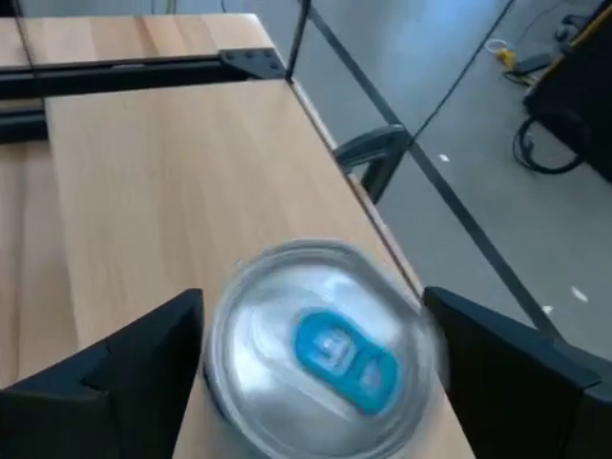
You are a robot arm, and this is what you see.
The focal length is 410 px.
How much do I need to move up or down, in my own frame, to center the gripper on the canned beverage at (323, 364)?
According to the wrist camera, the canned beverage at (323, 364) sits relative to the claw's center line at 0.4 cm down.
How far into the scene is the canned beverage at (323, 364), counting from the camera?
In camera coordinates, the canned beverage at (323, 364) has a depth of 9.2 cm.
